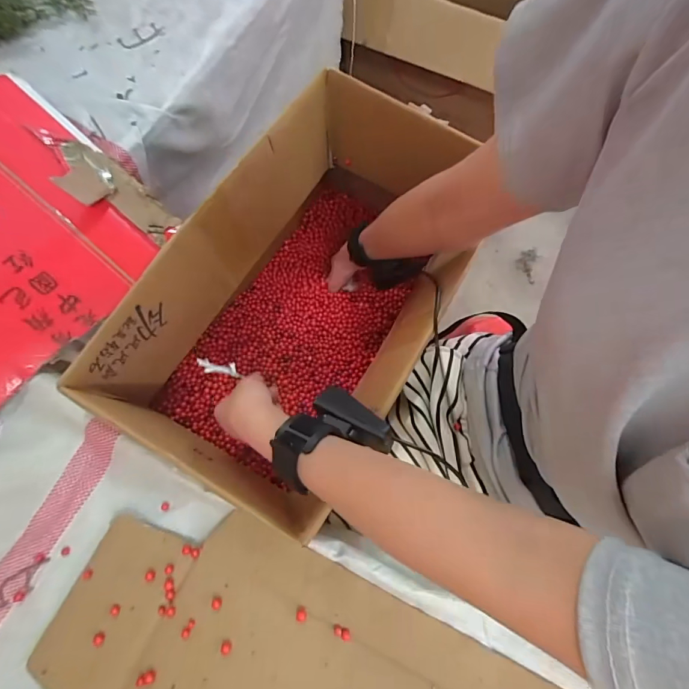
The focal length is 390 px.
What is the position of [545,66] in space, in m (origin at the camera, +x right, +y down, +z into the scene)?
(0.112, -0.155, 0.217)

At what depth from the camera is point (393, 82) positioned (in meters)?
1.02

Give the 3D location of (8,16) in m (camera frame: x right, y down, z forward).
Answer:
(-0.427, -0.416, 0.494)

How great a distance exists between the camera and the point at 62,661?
330mm

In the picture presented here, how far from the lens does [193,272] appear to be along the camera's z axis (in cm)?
42.2

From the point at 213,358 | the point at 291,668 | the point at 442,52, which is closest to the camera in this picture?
the point at 291,668

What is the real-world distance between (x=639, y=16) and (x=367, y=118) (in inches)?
14.79

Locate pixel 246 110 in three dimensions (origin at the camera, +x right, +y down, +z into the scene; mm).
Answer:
(-170, -405, 673)

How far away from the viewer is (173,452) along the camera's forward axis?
33.8 centimetres

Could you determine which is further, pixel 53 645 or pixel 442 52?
pixel 442 52

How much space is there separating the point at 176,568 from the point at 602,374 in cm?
37.5

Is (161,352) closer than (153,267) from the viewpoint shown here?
No

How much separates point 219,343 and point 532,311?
3.085 feet

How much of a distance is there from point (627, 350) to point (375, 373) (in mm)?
279

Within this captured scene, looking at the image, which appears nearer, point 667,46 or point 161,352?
point 667,46

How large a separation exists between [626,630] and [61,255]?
51.7 cm

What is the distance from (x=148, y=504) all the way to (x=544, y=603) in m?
0.34

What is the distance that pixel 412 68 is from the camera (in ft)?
3.30

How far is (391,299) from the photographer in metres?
0.59

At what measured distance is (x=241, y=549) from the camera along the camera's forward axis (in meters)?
0.36

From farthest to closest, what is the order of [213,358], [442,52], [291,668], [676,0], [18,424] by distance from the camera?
1. [442,52]
2. [213,358]
3. [18,424]
4. [291,668]
5. [676,0]

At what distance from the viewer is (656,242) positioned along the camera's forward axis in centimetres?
15.6

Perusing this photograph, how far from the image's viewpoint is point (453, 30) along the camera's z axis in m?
0.89
